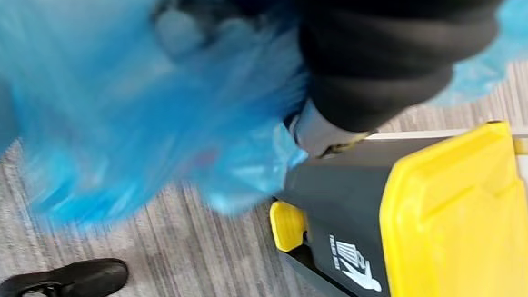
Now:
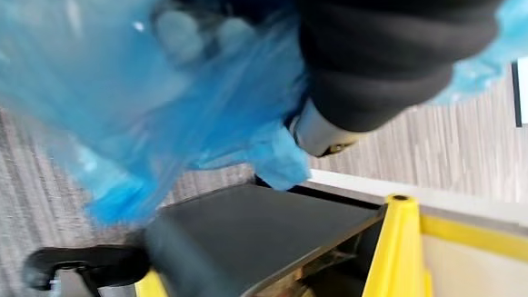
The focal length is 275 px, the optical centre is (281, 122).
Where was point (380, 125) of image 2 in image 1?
on the gripper
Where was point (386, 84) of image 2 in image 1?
on the gripper
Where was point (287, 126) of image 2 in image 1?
on the gripper
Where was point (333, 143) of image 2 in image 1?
on the gripper
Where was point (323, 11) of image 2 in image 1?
on the gripper
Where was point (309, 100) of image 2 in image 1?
on the gripper
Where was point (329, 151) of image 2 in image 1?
on the gripper
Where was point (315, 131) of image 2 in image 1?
on the gripper
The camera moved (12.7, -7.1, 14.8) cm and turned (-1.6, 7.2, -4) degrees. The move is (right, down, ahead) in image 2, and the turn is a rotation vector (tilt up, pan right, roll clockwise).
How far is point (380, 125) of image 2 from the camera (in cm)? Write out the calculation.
Same point in image 1: it moves with the camera, so can't triangulate
Depth by eye ~ 7.5 cm
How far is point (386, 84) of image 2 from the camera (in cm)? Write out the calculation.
Same point in image 1: it moves with the camera, so can't triangulate
Depth by eye ~ 6.0 cm
